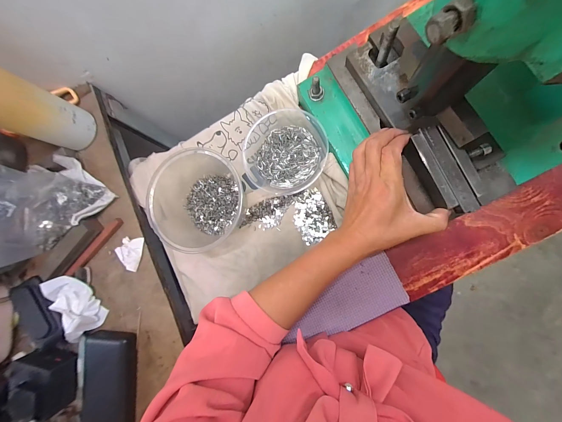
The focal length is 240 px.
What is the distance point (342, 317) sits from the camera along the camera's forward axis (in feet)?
1.174

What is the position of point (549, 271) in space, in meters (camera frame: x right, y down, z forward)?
(1.081, 0.243, 0.964)

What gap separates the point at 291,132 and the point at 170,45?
0.888 feet

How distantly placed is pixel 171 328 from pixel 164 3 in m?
0.483

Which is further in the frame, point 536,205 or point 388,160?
point 536,205

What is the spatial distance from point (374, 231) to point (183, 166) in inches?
12.34

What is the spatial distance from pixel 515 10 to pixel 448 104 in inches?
4.68

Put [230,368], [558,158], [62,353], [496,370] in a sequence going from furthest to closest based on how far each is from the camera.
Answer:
[496,370], [62,353], [558,158], [230,368]

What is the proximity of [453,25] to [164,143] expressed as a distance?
1.931 feet

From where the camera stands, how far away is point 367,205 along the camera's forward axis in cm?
26.0

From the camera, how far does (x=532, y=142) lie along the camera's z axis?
281 millimetres

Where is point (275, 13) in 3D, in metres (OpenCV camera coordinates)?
(-0.010, -0.363, 0.441)

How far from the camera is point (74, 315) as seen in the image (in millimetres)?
356

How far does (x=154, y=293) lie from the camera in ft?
1.225

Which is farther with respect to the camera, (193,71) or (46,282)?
(193,71)

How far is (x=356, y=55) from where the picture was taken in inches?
11.66

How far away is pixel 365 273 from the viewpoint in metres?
0.356

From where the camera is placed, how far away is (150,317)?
37.5 cm

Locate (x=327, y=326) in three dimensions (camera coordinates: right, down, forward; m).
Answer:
(0.069, 0.173, 0.359)

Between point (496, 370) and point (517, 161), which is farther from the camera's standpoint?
point (496, 370)

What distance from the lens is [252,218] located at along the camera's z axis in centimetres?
38.8

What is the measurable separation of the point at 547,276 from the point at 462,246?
1039 millimetres

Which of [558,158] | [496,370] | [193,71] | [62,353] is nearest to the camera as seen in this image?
[558,158]
